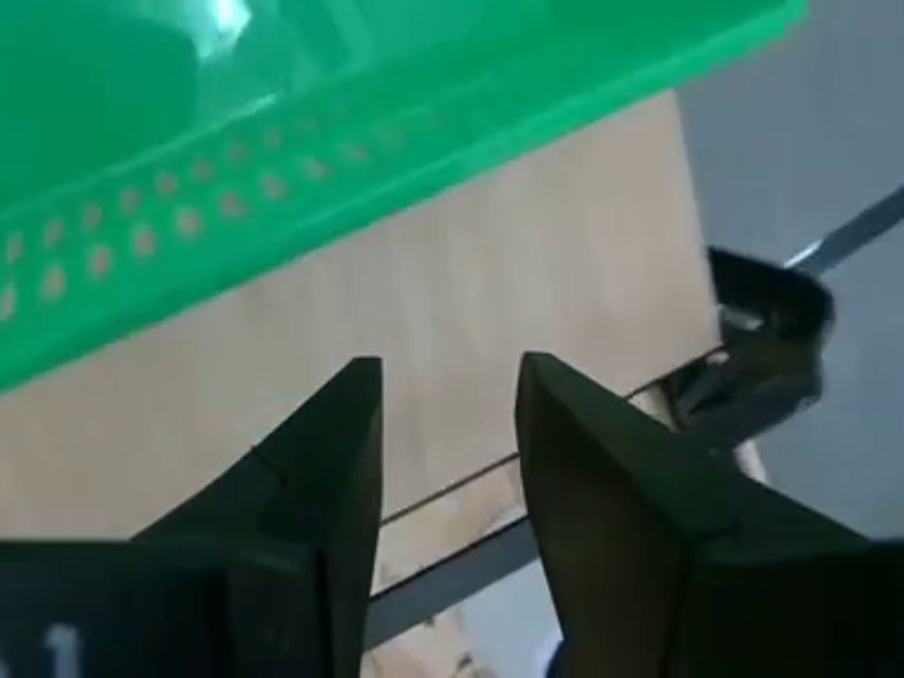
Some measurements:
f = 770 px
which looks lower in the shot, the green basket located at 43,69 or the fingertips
the fingertips
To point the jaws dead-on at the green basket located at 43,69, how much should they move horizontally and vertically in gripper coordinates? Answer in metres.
0.127 m to the left, 0.024 m up
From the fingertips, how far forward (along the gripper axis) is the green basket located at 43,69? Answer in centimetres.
17.7 cm
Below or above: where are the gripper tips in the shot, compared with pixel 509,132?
below
